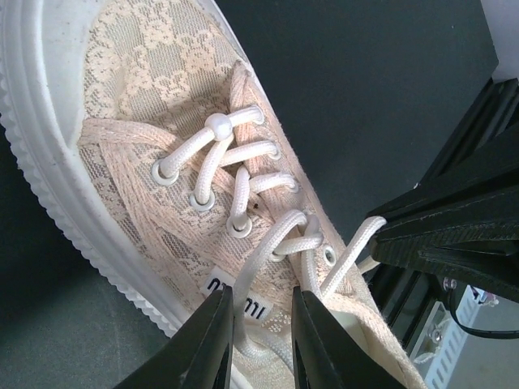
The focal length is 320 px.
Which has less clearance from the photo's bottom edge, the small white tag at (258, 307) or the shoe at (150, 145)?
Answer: The small white tag.
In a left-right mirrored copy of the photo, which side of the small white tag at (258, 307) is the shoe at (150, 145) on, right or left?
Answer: Right.
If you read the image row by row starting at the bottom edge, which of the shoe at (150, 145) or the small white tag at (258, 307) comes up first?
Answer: The small white tag.
